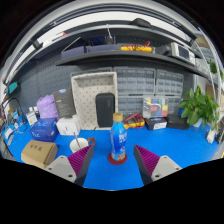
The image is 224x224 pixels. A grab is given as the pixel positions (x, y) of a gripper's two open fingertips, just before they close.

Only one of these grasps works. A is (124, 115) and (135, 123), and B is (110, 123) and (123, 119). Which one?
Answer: B

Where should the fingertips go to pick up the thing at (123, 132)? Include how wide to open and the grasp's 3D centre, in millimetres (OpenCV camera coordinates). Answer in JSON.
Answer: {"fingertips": [[110, 124], [125, 123]], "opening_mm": 50, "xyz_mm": [17, 40, 281]}

